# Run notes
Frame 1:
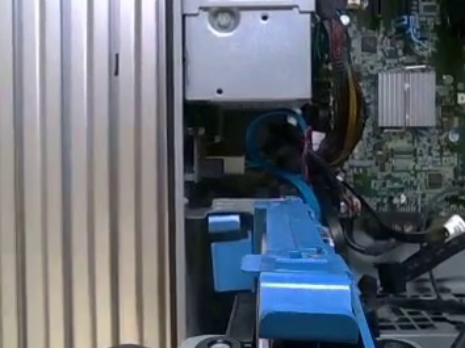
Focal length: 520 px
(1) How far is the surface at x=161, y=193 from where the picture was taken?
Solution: Roughly 432mm.
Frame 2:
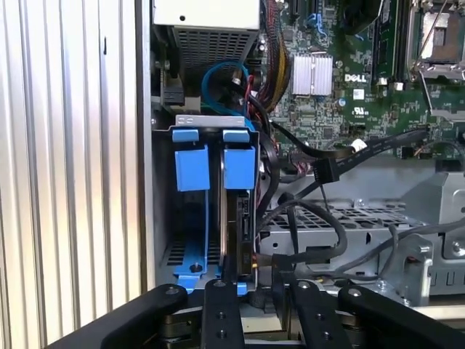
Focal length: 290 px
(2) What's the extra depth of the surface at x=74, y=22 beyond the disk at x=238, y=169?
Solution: Roughly 122mm.
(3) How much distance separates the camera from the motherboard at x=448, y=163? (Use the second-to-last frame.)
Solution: Roughly 396mm.
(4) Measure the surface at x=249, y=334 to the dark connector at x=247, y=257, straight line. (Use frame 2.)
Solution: Roughly 51mm.
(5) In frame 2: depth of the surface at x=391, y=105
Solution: Roughly 336mm.
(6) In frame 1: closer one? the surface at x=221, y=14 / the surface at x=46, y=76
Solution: The surface at x=221, y=14.
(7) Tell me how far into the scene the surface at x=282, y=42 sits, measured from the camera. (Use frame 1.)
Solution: Roughly 254mm.
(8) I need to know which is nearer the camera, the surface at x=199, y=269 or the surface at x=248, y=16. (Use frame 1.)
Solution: The surface at x=248, y=16.
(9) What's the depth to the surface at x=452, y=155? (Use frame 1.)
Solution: Roughly 395mm.
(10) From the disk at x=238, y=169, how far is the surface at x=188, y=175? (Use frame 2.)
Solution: Roughly 33mm.
